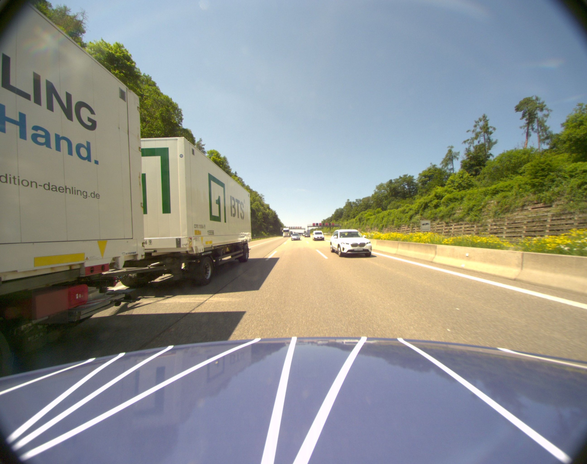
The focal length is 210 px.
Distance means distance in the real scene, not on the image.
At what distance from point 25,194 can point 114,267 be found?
134cm

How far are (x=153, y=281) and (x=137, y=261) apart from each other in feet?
12.0

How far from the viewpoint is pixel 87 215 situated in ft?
8.92

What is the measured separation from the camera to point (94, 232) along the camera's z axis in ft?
9.25

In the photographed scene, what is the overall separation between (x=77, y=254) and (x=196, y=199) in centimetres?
338

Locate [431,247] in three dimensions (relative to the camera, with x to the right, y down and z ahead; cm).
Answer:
(639, 61, 960)

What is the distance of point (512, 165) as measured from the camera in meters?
34.8

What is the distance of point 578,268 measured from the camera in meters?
4.58

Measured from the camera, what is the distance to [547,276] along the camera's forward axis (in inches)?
202

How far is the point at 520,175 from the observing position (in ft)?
109

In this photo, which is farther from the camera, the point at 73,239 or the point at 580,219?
the point at 580,219

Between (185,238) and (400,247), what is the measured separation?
11724mm

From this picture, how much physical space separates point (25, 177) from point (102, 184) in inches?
33.7

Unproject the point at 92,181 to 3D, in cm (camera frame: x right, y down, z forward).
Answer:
(-275, -72, 281)

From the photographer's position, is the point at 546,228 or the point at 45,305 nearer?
the point at 45,305

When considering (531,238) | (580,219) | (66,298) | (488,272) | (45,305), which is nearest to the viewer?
(45,305)

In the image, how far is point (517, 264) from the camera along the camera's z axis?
230 inches

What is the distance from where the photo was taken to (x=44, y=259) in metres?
2.24

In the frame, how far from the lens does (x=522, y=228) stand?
26642mm

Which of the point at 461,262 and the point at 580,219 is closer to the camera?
the point at 461,262

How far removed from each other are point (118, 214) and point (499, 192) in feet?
147

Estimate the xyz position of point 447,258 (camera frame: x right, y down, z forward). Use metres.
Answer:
(6.31, 1.00, 8.49)

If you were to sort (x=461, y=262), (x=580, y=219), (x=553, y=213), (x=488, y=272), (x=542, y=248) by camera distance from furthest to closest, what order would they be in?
(x=553, y=213)
(x=580, y=219)
(x=461, y=262)
(x=488, y=272)
(x=542, y=248)
